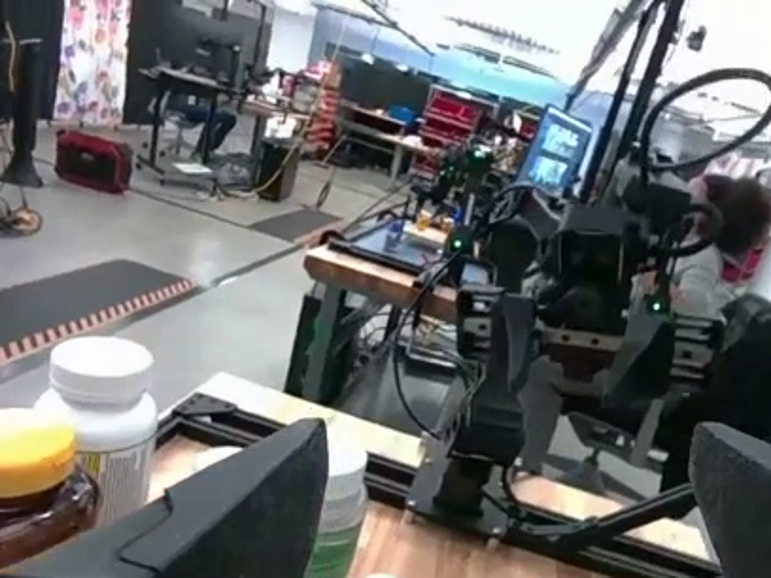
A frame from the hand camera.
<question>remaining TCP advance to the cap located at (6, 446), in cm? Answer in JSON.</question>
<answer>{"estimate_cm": 12.8}</answer>
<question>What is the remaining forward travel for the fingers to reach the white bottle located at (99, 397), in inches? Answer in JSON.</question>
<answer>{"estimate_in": 8.3}</answer>
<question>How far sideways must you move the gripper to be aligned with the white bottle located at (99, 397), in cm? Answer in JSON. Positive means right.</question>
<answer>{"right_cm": -21.6}</answer>
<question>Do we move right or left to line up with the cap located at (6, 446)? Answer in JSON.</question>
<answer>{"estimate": "left"}</answer>
